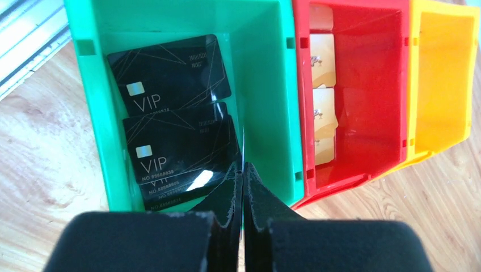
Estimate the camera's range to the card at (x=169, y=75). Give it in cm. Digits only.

19.3

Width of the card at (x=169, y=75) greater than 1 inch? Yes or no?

yes

